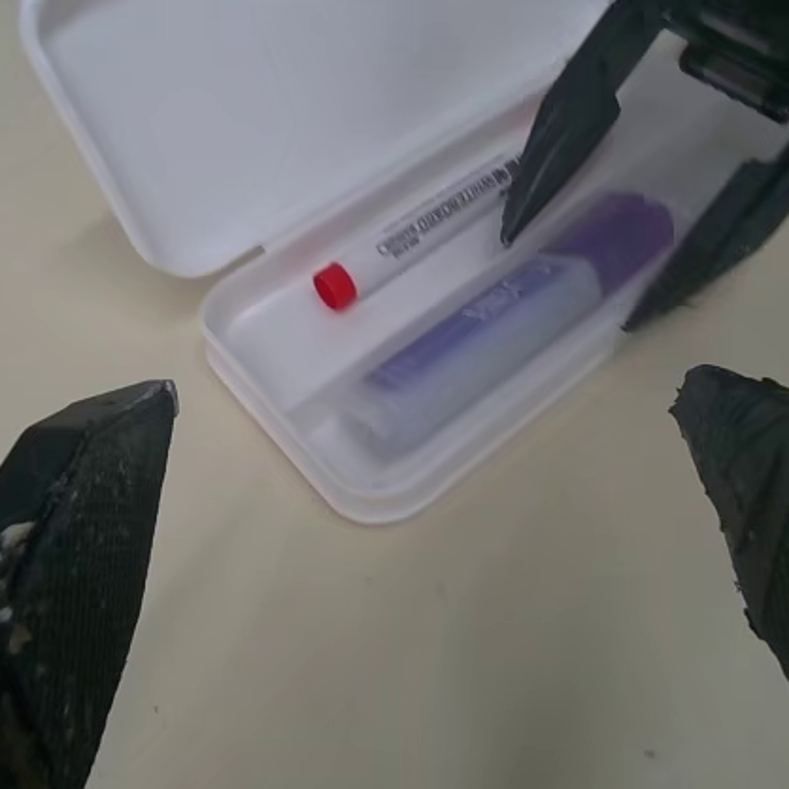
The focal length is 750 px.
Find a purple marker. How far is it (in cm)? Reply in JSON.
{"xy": [440, 374], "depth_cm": 21.3}
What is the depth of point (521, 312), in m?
0.217
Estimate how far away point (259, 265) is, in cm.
23.2
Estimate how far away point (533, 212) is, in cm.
23.3
